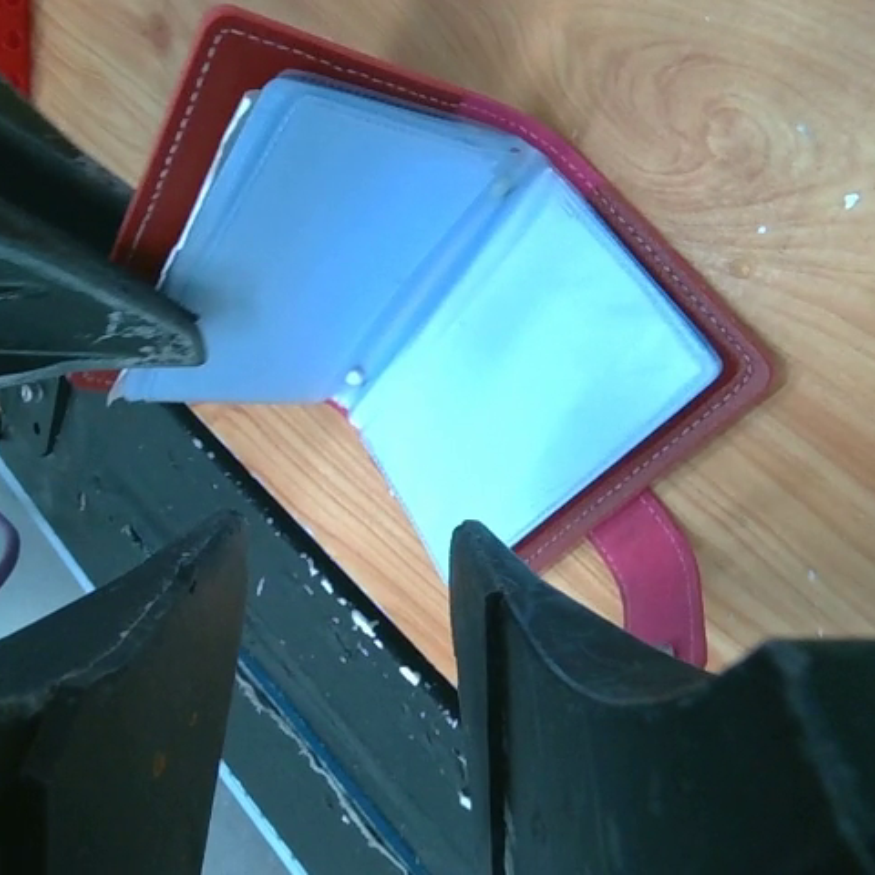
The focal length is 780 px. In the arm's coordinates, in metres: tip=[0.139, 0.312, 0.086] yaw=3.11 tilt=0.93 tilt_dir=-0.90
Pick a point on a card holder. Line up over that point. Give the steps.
Card holder: pixel (522, 347)
Spot straight below the gripper: (517, 463)
Offset right in the image ≈ 0.000 m
Offset up in the image ≈ 0.028 m
Image right, in the arm's axes = (cos(yaw), sin(yaw)) = (cos(3.11), sin(3.11)) = (-1.000, 0.032)
Image up, in the arm's axes = (-sin(yaw), cos(yaw)) = (-0.032, -1.000)
Move = offset right × image right + offset up × image up = 0.000 × (-1.000, 0.032) + 0.028 × (-0.032, -1.000) = (-0.001, -0.028) m
Goal = tip + move = (0.139, 0.312) + (-0.001, -0.028) = (0.138, 0.284) m
Length of the move = √((-0.001)² + (-0.028)²) = 0.028 m
Already lined up (within 0.02 m)? 0.028 ≥ 0.02, so no
